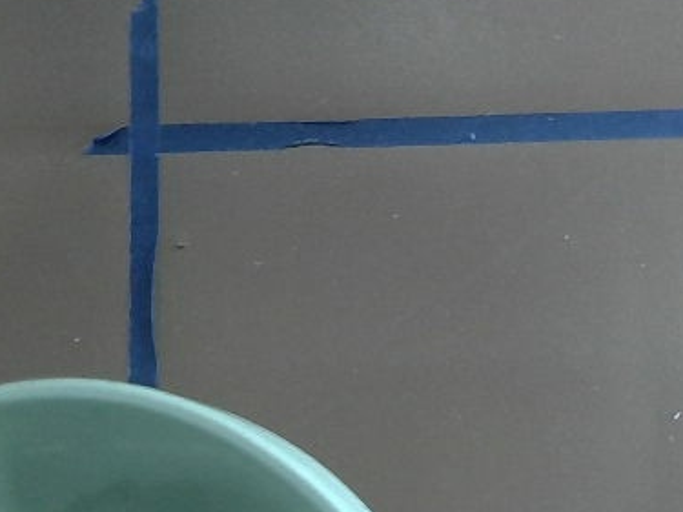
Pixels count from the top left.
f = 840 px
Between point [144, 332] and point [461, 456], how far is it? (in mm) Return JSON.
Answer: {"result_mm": 115}
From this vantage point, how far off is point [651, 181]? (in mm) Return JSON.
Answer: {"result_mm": 289}
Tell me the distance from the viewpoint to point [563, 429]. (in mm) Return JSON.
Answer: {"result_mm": 279}
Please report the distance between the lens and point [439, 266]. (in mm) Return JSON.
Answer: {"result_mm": 288}
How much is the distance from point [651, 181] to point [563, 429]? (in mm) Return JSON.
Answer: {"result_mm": 91}
